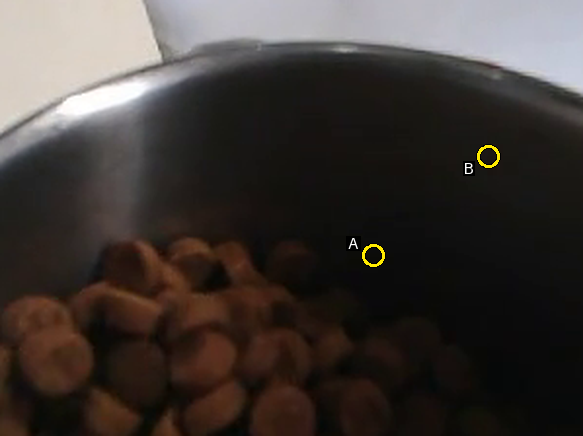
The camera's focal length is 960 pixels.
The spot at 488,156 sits 0.118 metres from the camera.
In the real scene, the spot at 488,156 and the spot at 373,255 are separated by 0.022 metres, point to point.
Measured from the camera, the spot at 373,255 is 0.131 metres away.
